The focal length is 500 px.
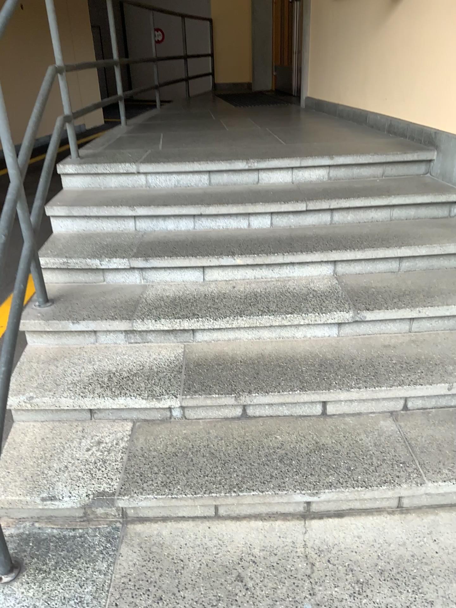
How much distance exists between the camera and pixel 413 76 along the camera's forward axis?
2891 millimetres

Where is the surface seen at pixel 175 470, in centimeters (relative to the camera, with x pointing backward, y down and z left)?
(-168, 58, 17)

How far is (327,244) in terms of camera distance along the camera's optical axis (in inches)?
94.5

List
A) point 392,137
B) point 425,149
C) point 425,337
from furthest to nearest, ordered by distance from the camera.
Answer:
point 392,137
point 425,149
point 425,337

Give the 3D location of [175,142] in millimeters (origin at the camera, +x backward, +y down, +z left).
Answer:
(-3242, -996, 330)

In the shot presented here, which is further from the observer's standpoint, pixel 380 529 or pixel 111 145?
pixel 111 145

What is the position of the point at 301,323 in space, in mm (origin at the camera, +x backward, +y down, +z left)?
(-2098, 107, -311)

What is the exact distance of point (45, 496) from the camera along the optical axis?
161cm

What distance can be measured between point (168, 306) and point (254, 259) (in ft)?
1.52

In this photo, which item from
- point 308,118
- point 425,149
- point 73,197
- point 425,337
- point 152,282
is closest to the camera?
point 425,337

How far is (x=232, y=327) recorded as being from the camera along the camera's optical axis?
2.11m

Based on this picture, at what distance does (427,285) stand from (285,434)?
95cm

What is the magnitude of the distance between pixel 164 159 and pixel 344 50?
197 cm

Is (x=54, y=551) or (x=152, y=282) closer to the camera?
(x=54, y=551)

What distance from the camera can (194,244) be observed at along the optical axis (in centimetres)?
238

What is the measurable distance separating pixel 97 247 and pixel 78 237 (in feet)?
0.41

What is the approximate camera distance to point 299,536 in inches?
62.6

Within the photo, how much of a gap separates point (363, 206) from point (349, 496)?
59.1 inches

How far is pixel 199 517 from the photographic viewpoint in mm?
1665

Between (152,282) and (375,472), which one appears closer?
(375,472)

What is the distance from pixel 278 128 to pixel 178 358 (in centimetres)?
228

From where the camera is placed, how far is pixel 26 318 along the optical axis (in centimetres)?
211

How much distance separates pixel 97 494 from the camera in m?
1.61
